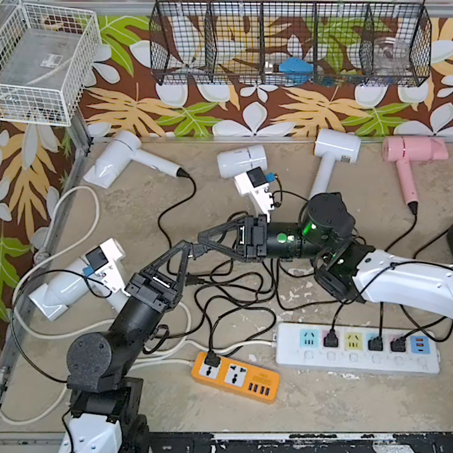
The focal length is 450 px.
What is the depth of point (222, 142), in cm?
126.4
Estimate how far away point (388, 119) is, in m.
1.22
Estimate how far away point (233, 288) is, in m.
0.95
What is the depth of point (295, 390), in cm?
83.3
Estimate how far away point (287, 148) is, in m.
1.22
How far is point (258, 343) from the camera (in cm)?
87.6
